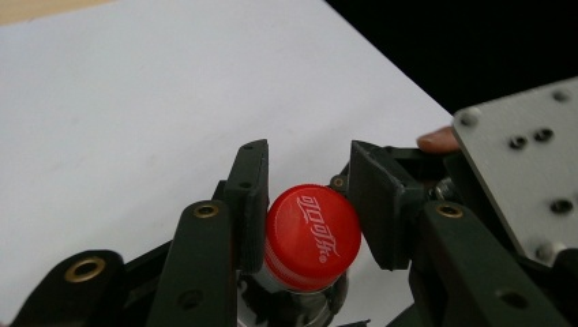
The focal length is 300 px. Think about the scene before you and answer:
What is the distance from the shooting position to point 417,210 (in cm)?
8.0

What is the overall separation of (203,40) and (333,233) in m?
0.354

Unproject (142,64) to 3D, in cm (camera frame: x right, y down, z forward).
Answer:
(-16.4, -11.1, 32.8)

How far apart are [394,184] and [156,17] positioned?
1.288ft

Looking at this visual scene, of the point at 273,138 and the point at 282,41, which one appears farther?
the point at 282,41

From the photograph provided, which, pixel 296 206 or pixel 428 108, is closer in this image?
pixel 296 206

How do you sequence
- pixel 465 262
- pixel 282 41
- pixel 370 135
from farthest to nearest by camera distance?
pixel 282 41
pixel 370 135
pixel 465 262

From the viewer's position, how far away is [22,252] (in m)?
0.221

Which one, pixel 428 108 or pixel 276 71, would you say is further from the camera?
pixel 428 108

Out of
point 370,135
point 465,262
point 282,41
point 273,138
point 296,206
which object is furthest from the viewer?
point 282,41

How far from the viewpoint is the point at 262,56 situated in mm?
391

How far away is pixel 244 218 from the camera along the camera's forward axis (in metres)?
0.082

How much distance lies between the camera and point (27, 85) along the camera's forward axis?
0.913 feet

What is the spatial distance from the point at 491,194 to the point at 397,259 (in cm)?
5.5

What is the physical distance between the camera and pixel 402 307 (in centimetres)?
29.4

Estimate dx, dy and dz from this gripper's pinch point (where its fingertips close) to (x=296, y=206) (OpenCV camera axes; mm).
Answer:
(-7, 6, -18)

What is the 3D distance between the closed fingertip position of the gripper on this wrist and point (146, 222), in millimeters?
201

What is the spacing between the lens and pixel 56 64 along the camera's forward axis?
0.972 feet

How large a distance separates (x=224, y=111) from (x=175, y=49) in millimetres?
101

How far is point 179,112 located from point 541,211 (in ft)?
0.999

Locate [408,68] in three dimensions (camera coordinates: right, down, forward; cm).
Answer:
(22.3, -17.8, 55.2)

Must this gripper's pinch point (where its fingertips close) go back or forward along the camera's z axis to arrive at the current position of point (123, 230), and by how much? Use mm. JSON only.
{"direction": "forward", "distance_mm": 135}

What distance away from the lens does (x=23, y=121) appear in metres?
0.262

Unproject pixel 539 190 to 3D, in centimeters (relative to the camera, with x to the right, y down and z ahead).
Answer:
(8.9, 0.9, 10.5)

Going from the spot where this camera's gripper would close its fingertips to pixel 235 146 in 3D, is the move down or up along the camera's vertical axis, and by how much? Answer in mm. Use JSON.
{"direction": "up", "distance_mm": 26}

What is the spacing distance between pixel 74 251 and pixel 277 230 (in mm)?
223

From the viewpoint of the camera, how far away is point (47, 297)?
0.176 ft
